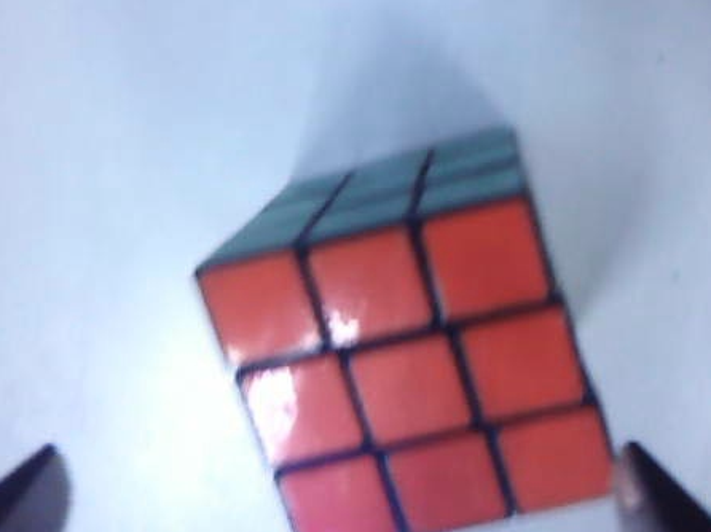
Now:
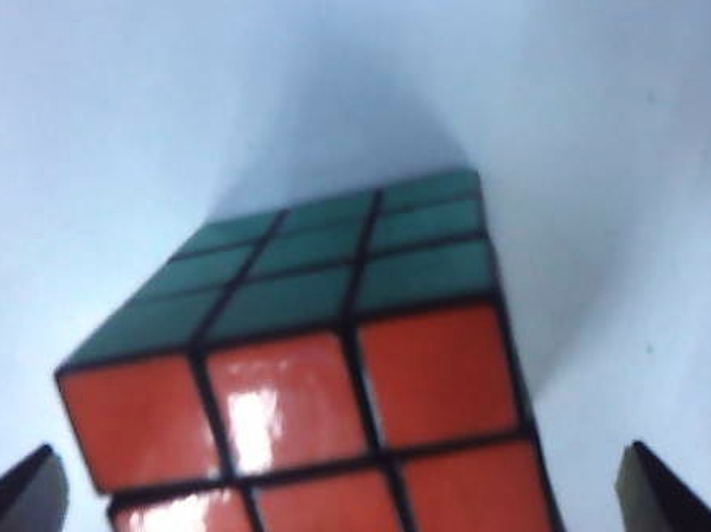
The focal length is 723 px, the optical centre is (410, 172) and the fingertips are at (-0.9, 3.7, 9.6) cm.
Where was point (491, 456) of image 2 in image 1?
[530, 321]
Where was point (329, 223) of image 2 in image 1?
[391, 172]
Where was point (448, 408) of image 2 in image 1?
[494, 284]
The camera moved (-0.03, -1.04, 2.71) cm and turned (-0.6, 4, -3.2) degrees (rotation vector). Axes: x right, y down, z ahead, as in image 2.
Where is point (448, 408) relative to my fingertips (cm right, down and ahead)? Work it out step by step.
Same point in image 1: (494, 284)
Lens distortion: small
Corrected for the turn = (494, 284) rotated by (0.6, -4, 3.2) degrees = (437, 279)
Parallax in y = 279 - 408 = -129 px
Pixels from centre = 279 - 172 = 107 px
Depth = (focal length · move down - pixels from centre · move ahead) / parallax = (723 · (-1.04) - 107 · 2.71) / (-129) = (-751.92 - 289.97) / (-129) = -1041.89 / (-129) = 8.1 cm
Right of the camera = (x - centre x) · depth / focal length = (448 - 410) · 8.1 / 723 = 0.4 cm
Down from the camera = (y - centre y) · depth / focal length = (408 - 172) · 8.1 / 723 = 2.6 cm
From the fingertips = (right, down, depth) - fingertips = (0.4, 2.6, 8.1) - (-0.9, 3.7, 9.6) = (1.3, -1.1, -1.5) cm
Between the fingers? maybe
